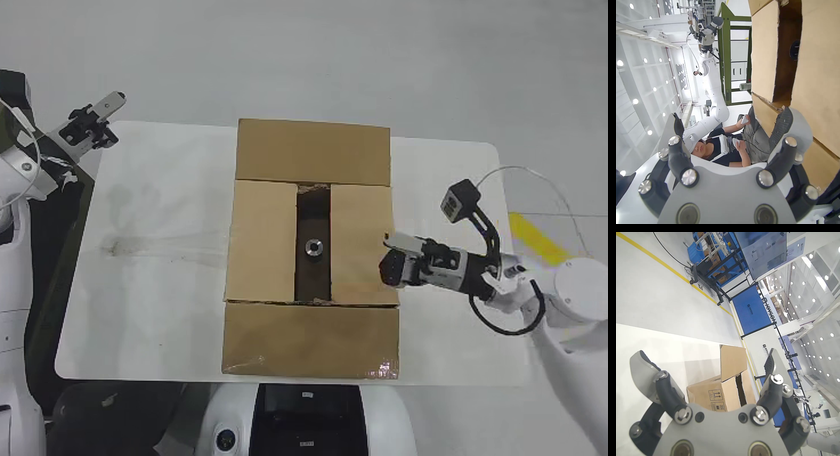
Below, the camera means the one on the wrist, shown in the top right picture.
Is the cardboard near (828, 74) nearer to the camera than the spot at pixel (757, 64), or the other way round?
The cardboard near (828, 74) is nearer.
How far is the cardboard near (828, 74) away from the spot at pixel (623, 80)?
It's about 6.21 meters.
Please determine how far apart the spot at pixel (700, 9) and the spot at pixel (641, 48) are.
About 3.40 meters, straight-line.
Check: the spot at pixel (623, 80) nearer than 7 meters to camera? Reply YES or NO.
YES.
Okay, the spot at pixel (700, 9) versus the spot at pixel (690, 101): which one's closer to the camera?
Closer: the spot at pixel (700, 9)
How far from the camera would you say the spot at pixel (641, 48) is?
It's 4.62 meters away.
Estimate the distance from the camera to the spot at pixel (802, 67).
Depth: 0.15 meters.
